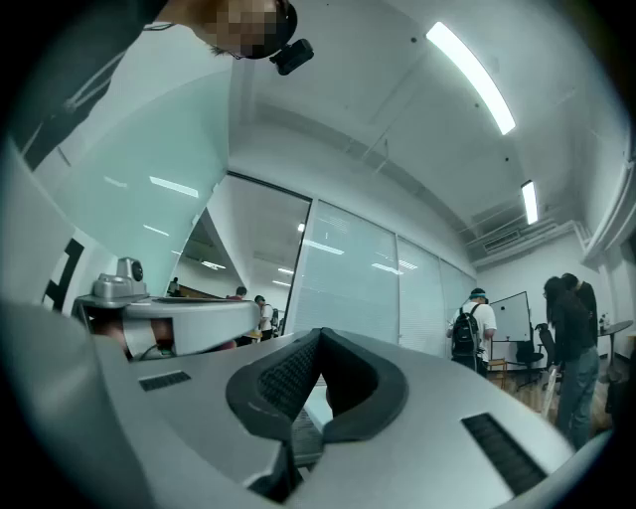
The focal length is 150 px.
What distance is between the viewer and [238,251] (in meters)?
2.490

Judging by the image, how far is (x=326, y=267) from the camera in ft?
3.976

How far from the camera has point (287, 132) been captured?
150.9 cm

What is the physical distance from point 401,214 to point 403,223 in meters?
0.142

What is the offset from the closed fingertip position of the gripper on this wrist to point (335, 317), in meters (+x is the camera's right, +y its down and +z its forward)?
(0.131, 0.429, 1.008)

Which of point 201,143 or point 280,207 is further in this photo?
point 280,207

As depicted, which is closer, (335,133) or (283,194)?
(283,194)

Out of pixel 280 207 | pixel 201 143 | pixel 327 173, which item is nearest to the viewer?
pixel 201 143

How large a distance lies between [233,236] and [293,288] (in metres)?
1.698

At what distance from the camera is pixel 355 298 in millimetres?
1227

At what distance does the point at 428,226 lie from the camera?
206.6 cm

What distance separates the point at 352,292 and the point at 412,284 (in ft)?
2.830

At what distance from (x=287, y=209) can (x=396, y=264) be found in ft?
4.752

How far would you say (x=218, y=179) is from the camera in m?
1.021

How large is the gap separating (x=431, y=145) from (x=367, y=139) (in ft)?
2.722

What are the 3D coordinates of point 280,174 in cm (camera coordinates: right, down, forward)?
(-36.0, -75.6, 127.3)

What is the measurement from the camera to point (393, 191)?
1934 millimetres

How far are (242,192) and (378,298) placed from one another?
191.3 centimetres

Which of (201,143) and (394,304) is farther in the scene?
(394,304)

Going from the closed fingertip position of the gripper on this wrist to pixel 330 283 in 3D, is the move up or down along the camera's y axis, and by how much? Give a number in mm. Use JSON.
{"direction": "down", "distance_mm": 172}

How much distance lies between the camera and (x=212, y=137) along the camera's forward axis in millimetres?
723

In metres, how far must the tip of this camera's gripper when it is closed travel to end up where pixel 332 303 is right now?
1.087

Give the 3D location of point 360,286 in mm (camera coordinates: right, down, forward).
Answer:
(358, 273, 1277)

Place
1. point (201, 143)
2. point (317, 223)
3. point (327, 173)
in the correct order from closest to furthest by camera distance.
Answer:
point (201, 143)
point (317, 223)
point (327, 173)

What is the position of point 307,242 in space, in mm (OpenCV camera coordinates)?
(-97, -112, 1218)

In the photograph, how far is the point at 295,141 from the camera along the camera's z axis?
4.933ft

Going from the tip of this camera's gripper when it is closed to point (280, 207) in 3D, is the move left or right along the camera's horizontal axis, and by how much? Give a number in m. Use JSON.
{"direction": "left", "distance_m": 0.484}
